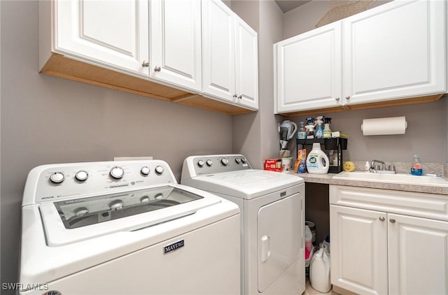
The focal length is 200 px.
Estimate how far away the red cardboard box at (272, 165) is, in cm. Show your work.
Opposite edges: (264, 165), (281, 165)
Real size ≈ 17.4 cm
Size in the image = 281 - 264 = 17 px
Distance from the camera = focal length · real size / size in the image = 200 · 17.4 / 17 = 204.7 cm
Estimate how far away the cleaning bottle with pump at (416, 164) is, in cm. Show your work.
Opposite edges: (416, 154), (416, 175)
Real size ≈ 18.4 cm
Size in the image = 175 - 154 = 21 px
Distance from the camera = focal length · real size / size in the image = 200 · 18.4 / 21 = 175.2 cm
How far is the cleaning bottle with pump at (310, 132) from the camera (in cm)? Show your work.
Opposite edges: (309, 124), (310, 139)
Real size ≈ 15.0 cm
Size in the image = √((310 - 309)² + (139 - 124)²) = 15 px
Distance from the camera = focal length · real size / size in the image = 200 · 15.0 / 15 = 200.0 cm
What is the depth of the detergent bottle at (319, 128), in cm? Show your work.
Opposite edges: (319, 116), (319, 138)
Real size ≈ 22.8 cm
Size in the image = 138 - 116 = 22 px
Distance from the camera = focal length · real size / size in the image = 200 · 22.8 / 22 = 207.3 cm
